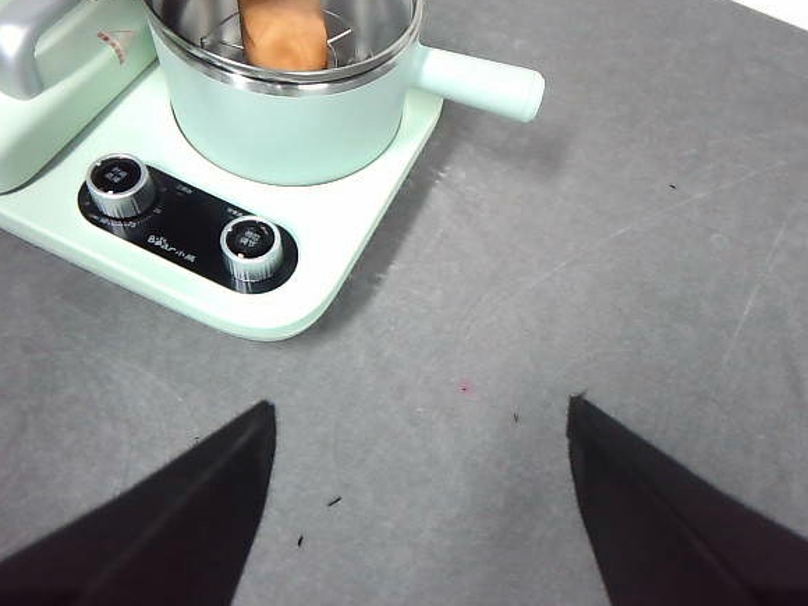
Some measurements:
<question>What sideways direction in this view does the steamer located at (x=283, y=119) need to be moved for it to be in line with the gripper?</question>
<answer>Right.</answer>
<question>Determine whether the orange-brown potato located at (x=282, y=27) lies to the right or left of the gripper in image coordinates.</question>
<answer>Left.</answer>
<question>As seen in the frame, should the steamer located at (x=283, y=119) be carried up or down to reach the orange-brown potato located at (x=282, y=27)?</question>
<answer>Up.</answer>
